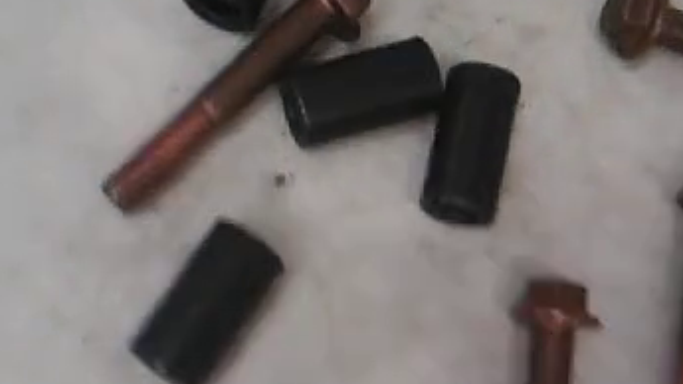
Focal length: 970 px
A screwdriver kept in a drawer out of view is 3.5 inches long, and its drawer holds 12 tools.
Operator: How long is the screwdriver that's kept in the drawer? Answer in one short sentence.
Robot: The screwdriver is 3.5 inches long.
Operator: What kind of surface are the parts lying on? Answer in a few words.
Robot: A whitish, slightly marked surface
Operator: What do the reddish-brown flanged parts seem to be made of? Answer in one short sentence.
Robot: They seem to be made of metal with a coppery finish.
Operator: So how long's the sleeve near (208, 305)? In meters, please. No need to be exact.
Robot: 0.03
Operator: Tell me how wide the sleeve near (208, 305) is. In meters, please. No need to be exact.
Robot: 0.02
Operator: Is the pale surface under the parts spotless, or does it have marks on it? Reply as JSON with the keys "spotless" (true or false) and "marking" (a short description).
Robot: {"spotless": false, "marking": "a small dark speck and faint grey smudges"}
